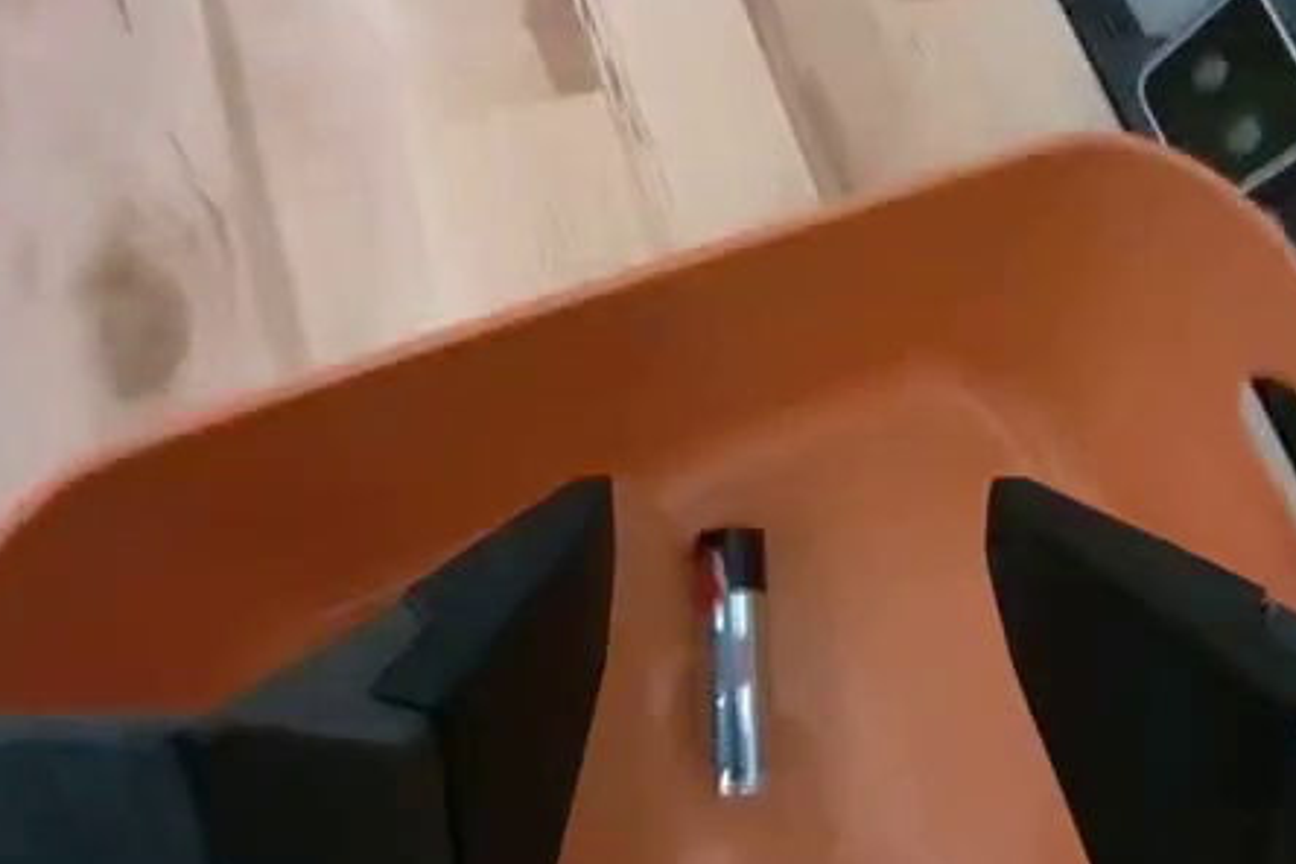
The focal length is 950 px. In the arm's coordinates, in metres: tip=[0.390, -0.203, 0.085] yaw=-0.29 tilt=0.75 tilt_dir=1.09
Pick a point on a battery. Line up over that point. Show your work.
Battery: pixel (734, 582)
Where the gripper would land: (708, 617)
Offset right in the image ≈ 0.005 m
Offset up in the image ≈ 0.007 m
Image right, in the arm's axes = (cos(yaw), sin(yaw)) = (cos(-0.29), sin(-0.29)) = (0.958, -0.286)
Image up, in the arm's axes = (-sin(yaw), cos(yaw)) = (0.286, 0.958)
Move = offset right * image right + offset up * image up = 0.005 * (0.958, -0.286) + 0.007 * (0.286, 0.958) = (0.007, 0.005) m
Target = tip + move = (0.390, -0.203) + (0.007, 0.005) = (0.397, -0.198) m
Length of the move = sqrt(0.007^2 + 0.005^2) = 0.009 m
Lined up before moving (within 0.02 m)? 0.009 < 0.02, so yes
